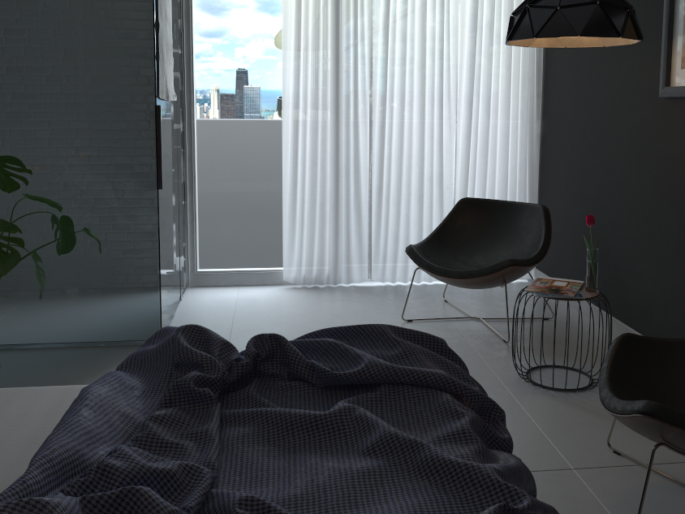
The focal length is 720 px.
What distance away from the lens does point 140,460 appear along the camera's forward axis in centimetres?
146

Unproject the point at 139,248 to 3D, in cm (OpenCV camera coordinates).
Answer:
(-107, -5, 382)

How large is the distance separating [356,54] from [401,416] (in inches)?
137

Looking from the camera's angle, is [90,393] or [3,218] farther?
[3,218]

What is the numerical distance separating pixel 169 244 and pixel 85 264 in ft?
1.71

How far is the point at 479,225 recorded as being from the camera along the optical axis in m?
4.57

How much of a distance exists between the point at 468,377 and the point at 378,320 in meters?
2.34

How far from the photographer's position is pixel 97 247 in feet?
12.5

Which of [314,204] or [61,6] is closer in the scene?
[61,6]

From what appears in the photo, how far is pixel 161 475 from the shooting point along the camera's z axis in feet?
4.77

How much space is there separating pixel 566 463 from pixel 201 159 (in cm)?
326

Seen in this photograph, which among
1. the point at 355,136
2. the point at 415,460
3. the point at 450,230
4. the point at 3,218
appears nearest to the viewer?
the point at 415,460

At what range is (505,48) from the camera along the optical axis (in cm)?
491

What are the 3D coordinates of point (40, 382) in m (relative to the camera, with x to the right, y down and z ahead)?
(-1.39, 0.57, 3.41)

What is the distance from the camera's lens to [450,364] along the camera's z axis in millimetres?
2022

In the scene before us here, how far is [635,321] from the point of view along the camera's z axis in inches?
151

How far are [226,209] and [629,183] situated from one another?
2.69m

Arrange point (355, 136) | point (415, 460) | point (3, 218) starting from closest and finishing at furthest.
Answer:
point (415, 460) < point (3, 218) < point (355, 136)

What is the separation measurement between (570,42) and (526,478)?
95.3 inches

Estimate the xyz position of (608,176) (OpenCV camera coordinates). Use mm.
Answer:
(1530, -461, 4055)

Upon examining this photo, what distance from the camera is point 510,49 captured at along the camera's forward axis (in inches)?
191

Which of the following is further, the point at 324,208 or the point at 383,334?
the point at 324,208

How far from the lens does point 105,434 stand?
1.60 m
